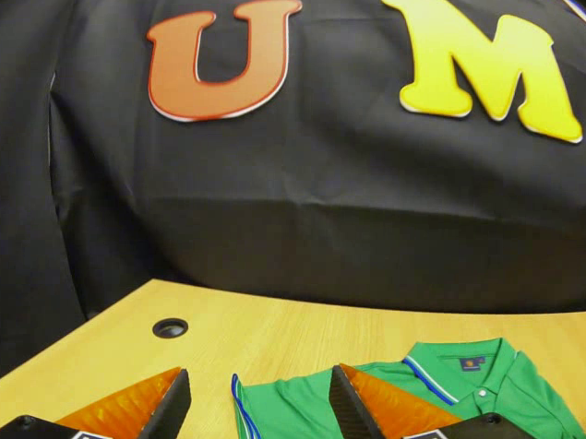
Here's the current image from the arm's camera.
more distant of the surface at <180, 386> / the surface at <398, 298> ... surface at <398, 298>
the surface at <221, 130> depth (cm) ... 43
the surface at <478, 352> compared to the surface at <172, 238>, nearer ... surface at <478, 352>
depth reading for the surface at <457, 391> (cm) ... 22
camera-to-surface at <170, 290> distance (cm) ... 46
